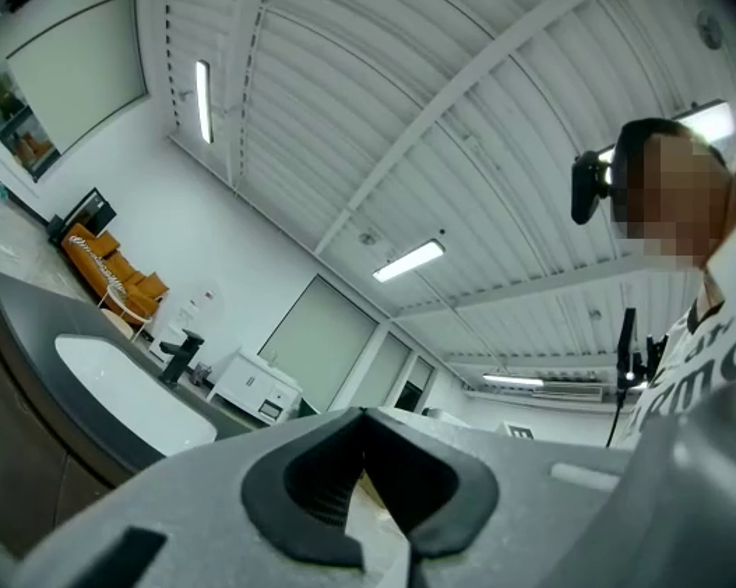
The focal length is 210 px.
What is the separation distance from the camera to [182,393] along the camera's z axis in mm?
506

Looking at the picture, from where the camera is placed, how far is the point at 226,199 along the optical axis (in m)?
3.227

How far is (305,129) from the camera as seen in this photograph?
6.400 ft

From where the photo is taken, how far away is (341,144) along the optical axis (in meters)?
1.956

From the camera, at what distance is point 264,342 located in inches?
124.09

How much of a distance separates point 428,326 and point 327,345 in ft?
6.527

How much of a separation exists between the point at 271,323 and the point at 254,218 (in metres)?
1.914

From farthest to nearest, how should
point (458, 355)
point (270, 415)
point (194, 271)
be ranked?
1. point (458, 355)
2. point (194, 271)
3. point (270, 415)

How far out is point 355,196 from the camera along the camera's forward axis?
85.60 inches

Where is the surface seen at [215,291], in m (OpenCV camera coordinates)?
(-2.310, -0.066, 2.797)

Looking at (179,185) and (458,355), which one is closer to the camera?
(179,185)

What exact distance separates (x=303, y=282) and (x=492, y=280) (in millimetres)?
2986

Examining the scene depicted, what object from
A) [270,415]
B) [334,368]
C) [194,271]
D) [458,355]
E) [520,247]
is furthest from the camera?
[458,355]

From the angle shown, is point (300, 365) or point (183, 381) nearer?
point (183, 381)

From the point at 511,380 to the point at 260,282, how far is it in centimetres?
477.6

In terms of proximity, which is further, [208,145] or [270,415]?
[208,145]

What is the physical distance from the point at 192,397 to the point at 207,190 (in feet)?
13.343

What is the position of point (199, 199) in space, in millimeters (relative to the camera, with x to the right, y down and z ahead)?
(-2945, -1717, 2960)

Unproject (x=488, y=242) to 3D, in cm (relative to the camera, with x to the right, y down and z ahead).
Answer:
(126.1, -55.3, 204.5)

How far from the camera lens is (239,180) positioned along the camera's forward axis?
3.161 metres

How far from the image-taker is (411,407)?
14.426ft

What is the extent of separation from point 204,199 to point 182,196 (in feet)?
1.379

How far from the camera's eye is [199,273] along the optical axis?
110.65 inches
